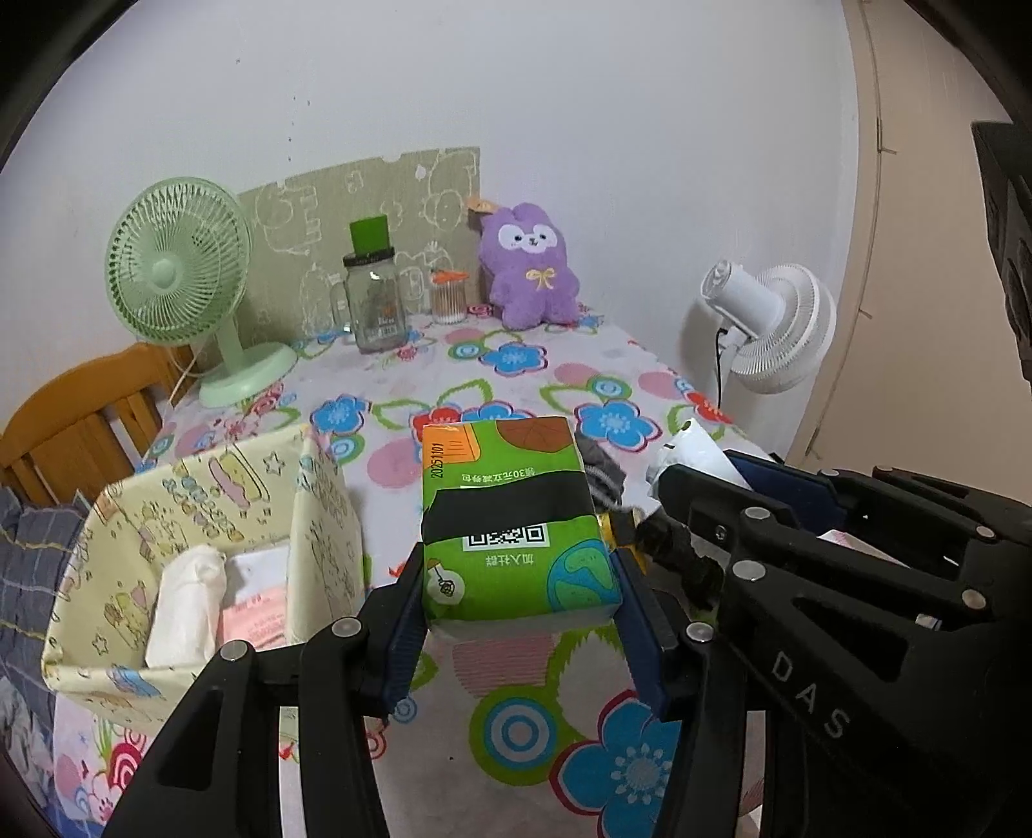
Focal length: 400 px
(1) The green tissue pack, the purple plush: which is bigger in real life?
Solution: The purple plush
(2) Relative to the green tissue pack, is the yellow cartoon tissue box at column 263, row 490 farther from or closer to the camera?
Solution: Farther
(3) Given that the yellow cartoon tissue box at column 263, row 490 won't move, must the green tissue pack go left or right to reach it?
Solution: Left
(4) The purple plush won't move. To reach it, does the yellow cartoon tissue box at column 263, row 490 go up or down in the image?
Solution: Up
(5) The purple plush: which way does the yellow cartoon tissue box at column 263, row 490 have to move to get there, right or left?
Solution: Right
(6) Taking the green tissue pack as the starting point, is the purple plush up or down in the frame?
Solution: Up
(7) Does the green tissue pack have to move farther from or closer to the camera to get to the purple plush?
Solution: Farther
